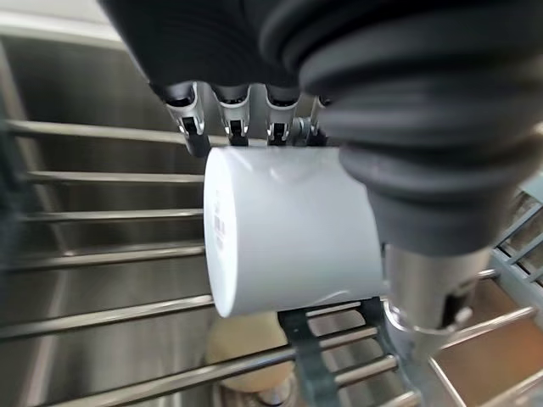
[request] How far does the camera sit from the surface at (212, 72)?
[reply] Approximately 0.081 m.
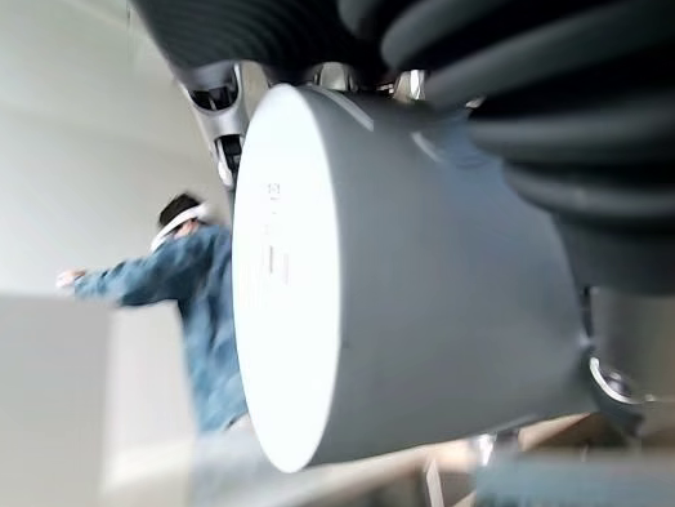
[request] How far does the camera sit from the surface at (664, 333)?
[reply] Approximately 0.073 m.
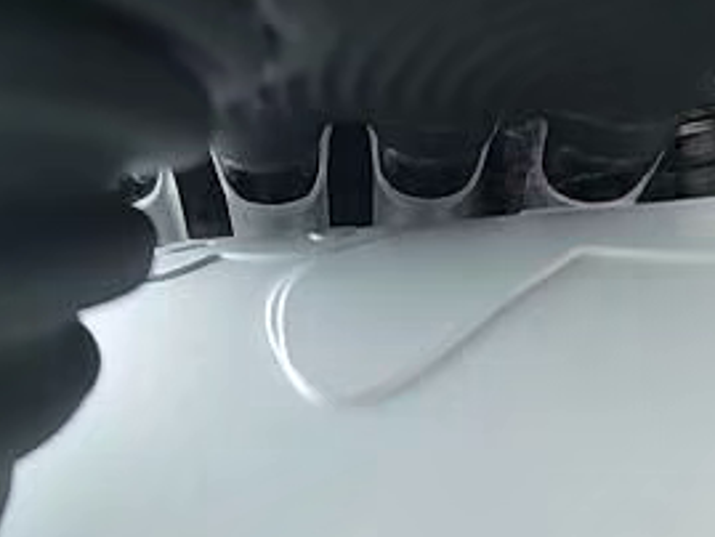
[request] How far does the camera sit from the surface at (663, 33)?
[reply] Approximately 0.085 m.
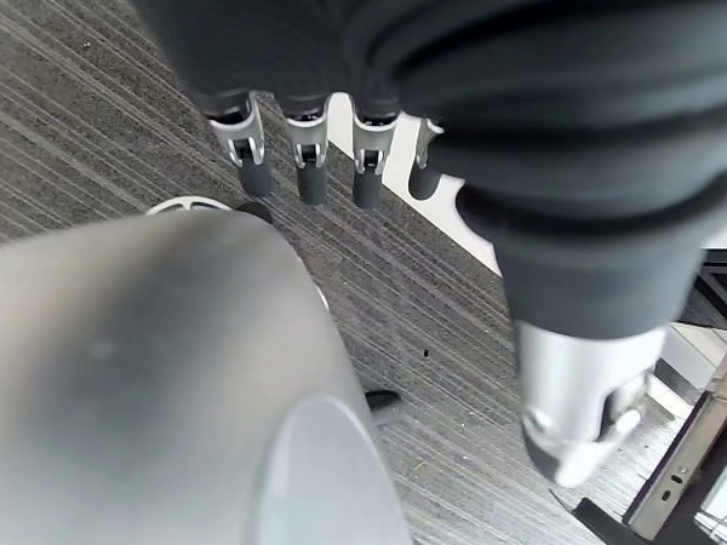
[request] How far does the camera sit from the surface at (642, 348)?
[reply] Approximately 0.059 m.
